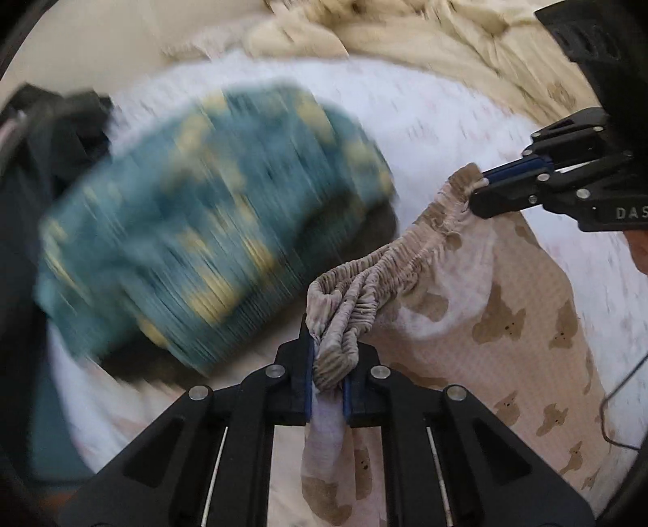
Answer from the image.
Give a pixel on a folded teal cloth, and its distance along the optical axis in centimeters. [202, 226], 13.0 centimeters
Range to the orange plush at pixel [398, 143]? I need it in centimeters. Orange plush not found
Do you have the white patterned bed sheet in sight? Yes
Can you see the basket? No
